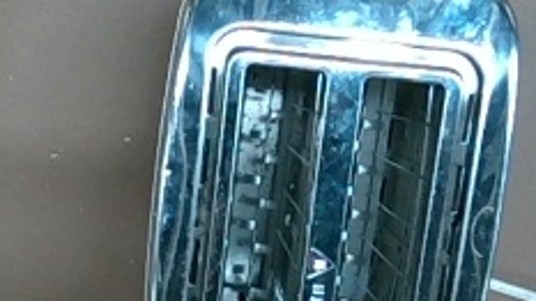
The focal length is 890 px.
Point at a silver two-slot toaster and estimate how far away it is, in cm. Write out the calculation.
Pixel: (334, 247)
Edges: (153, 207), (498, 223)
Size in pixels = √((498 - 153)² + (223 - 207)²) = 345 px
True size ≈ 15.4 cm
Distance = focal length × true size / size in pixels = 890 × 15.4 / 345 = 39.7 cm
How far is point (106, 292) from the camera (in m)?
0.591
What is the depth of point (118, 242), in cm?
58.5
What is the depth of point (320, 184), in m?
0.394
